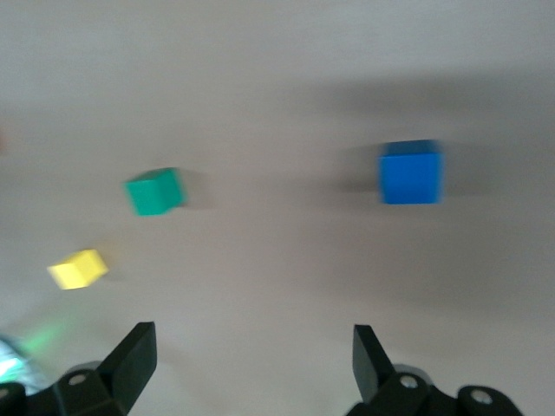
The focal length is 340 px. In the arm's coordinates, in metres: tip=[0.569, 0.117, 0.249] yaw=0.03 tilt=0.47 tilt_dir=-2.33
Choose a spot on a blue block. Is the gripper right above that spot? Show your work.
Blue block: pixel (409, 172)
Going straight down, the gripper lands at: (342, 173)
Offset right in the picture ≈ 0.068 m
Offset up in the picture ≈ 0.023 m
Picture right, in the arm's axes = (cos(yaw), sin(yaw)) = (cos(0.03), sin(0.03)) = (1.000, 0.030)
Picture up, in the arm's axes = (-sin(yaw), cos(yaw)) = (-0.030, 1.000)
Move = offset right × picture right + offset up × picture up = 0.068 × (1.000, 0.030) + 0.023 × (-0.030, 1.000) = (0.067, 0.025) m
New position = tip + move = (0.569, 0.117) + (0.067, 0.025) = (0.636, 0.142) m
Length of the move = √(0.067² + 0.025²) = 0.072 m
Lined up (within 0.02 m)? 0.072 ≥ 0.02, so no
